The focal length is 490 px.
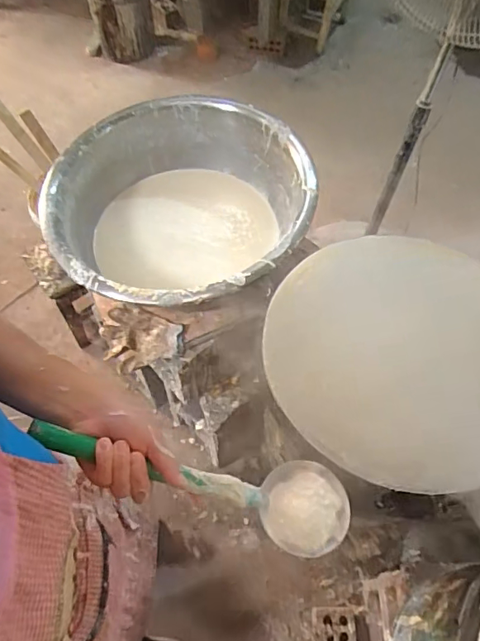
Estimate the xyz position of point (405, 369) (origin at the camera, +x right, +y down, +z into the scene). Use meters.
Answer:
(0.255, 0.075, 0.770)

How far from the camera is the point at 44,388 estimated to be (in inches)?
17.82

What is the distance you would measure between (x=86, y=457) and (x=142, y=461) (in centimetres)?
4.9

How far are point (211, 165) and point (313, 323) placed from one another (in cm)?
52.3

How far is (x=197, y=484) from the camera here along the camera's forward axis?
1.585 feet

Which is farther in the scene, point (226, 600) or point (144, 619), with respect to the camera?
point (226, 600)

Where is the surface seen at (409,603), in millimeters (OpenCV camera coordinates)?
(292, 487, 869)

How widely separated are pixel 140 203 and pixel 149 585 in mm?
760

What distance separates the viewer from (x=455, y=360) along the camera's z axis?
2.413 feet

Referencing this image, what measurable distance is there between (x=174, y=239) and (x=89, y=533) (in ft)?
2.207

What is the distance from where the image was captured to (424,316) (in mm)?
761

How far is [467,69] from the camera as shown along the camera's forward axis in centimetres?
234.7

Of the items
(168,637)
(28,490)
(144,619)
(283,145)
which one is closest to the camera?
(28,490)

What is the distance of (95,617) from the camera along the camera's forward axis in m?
0.474

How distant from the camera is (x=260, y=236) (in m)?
1.016

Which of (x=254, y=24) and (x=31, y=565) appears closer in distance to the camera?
(x=31, y=565)

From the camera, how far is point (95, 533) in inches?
20.13

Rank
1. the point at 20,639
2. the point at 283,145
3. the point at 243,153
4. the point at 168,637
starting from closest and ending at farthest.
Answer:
1. the point at 20,639
2. the point at 283,145
3. the point at 243,153
4. the point at 168,637

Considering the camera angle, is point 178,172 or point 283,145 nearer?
point 283,145

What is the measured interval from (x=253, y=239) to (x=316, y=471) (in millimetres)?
574

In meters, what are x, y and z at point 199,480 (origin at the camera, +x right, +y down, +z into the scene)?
(-0.040, 0.155, 0.484)

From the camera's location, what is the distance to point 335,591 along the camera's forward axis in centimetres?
129.2

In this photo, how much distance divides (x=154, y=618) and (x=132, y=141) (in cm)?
116.2
